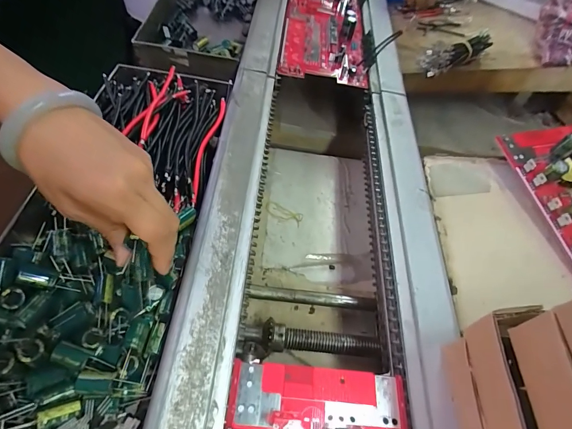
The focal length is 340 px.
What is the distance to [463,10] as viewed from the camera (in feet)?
2.05

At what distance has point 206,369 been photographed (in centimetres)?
23.7

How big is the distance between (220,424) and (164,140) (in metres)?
0.28

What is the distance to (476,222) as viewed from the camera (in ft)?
1.15

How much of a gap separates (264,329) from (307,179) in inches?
9.49

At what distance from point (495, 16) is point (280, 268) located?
634mm

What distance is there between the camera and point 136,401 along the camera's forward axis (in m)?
0.26

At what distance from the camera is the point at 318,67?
49.3 cm

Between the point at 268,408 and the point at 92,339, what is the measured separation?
0.15 metres

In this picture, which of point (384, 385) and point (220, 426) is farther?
point (384, 385)

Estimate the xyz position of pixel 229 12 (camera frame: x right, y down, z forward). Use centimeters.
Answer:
(-10.8, -38.6, 64.2)

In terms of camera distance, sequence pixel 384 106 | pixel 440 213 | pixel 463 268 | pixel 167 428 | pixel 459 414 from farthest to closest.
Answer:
pixel 384 106 > pixel 440 213 > pixel 463 268 > pixel 459 414 > pixel 167 428

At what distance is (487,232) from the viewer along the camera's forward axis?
1.119 feet

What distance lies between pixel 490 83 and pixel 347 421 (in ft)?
1.78

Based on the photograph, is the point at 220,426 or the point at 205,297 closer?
the point at 220,426

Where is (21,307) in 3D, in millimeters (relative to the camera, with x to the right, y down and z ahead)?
(-200, 70, 254)

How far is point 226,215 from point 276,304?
13.9 cm

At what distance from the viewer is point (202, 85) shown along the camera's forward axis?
450 mm

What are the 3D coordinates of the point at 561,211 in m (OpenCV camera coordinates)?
(0.267, -0.003, 0.327)

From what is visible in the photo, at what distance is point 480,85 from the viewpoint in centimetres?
54.2

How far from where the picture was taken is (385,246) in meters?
0.33

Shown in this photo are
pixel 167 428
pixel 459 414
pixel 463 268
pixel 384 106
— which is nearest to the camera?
pixel 167 428

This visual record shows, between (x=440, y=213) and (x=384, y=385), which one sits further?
(x=440, y=213)
